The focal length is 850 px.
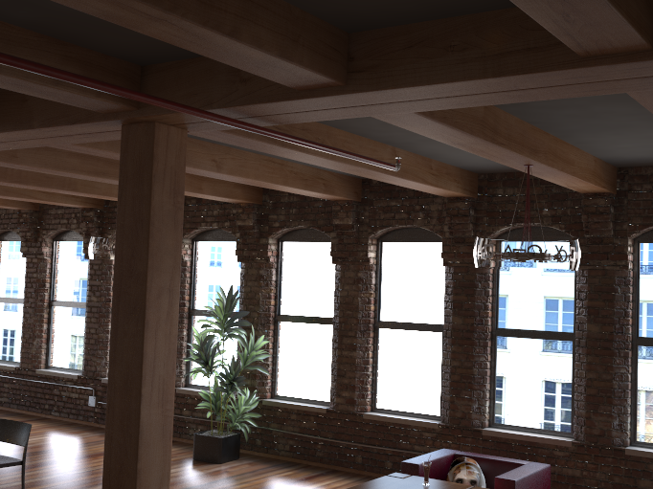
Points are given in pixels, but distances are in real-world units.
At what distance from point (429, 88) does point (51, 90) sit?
206cm

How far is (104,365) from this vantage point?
1228 cm

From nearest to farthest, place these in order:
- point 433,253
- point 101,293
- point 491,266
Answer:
point 491,266
point 433,253
point 101,293

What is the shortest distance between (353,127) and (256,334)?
459 centimetres

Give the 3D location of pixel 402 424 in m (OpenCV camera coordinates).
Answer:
(0.85, 2.00, 9.45)

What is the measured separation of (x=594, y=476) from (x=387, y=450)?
2.32 metres

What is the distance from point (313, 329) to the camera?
410 inches

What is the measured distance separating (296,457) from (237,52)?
737cm

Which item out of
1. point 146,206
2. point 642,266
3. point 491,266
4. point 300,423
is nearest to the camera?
point 146,206

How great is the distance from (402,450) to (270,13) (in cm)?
667

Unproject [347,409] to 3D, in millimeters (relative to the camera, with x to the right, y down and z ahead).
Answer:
(239, 1911, 9869)

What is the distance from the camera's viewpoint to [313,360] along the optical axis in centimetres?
1038

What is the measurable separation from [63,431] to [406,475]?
627 cm

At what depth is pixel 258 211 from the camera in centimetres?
1068

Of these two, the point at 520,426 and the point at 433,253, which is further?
the point at 433,253

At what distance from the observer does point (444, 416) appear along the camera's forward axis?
9217mm

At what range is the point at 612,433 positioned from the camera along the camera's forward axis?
322 inches

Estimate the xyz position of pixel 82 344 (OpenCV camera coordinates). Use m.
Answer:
(-3.64, 1.50, 12.74)

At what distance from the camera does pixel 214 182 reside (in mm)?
9974

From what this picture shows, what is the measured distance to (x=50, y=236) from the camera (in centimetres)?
1316

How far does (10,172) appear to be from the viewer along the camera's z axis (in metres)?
9.38

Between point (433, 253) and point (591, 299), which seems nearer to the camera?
point (591, 299)

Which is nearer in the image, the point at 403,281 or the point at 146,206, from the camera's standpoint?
the point at 146,206
